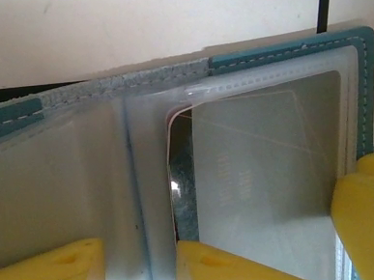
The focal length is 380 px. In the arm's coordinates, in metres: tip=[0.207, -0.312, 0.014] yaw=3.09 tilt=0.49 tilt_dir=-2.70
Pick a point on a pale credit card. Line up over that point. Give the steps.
Pale credit card: at (260, 164)
Where the gripper would land: (137, 255)
Error right in the image ≈ 0.037 m
Error up in the image ≈ 0.018 m
Image right, in the arm's axes = (cos(yaw), sin(yaw)) = (cos(3.09), sin(3.09)) = (-0.999, 0.052)
Image up, in the arm's axes = (-sin(yaw), cos(yaw)) = (-0.052, -0.999)
Move = error right · image right + error up · image up = 0.037 · (-0.999, 0.052) + 0.018 · (-0.052, -0.999) = (-0.038, -0.016) m
Target = tip + move = (0.207, -0.312) + (-0.038, -0.016) = (0.169, -0.328) m
Length of the move = √((-0.038)² + (-0.016)²) = 0.041 m
Lined up to begin with (within 0.02 m)? 0.041 ≥ 0.02, so no
